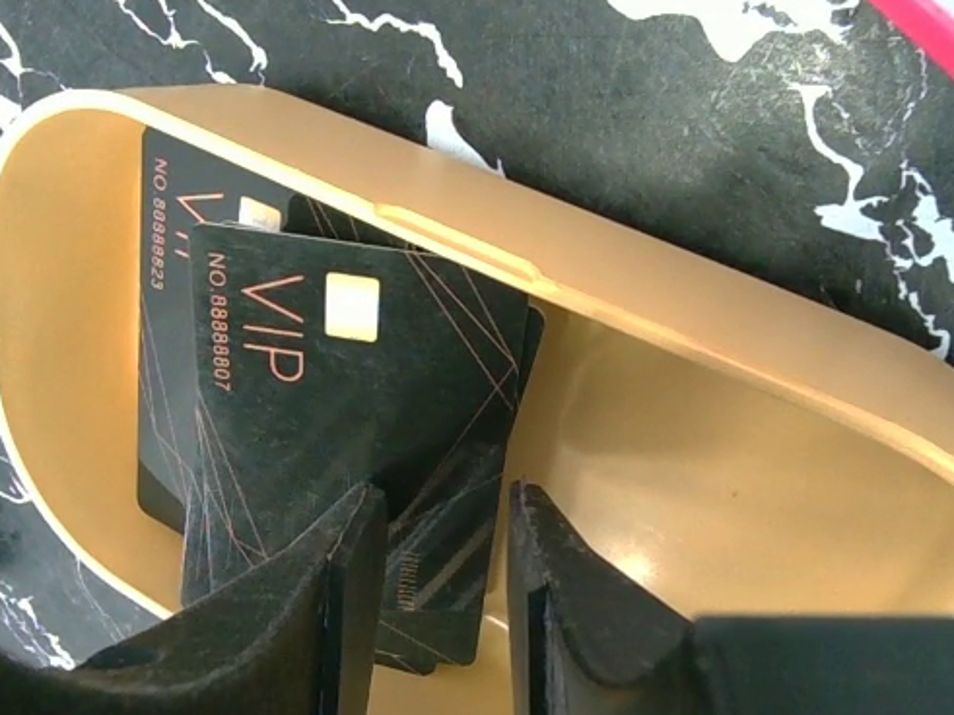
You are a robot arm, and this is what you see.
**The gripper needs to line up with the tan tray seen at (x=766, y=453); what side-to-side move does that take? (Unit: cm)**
Roughly 5.5 cm right for the tan tray seen at (x=766, y=453).

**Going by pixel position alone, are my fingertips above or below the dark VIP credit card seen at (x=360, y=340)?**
In the photo, the fingertips are below the dark VIP credit card seen at (x=360, y=340).

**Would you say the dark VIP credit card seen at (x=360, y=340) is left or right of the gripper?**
I'm going with left.

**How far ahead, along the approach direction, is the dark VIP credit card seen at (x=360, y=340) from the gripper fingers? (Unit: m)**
0.015 m from the fingertips.

